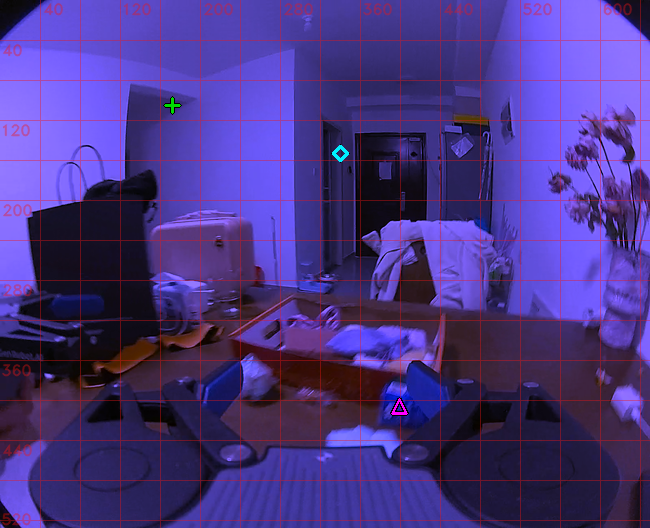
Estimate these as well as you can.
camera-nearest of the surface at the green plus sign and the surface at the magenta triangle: the surface at the magenta triangle
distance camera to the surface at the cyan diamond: 4.12m
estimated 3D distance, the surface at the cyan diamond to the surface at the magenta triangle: 4.37m
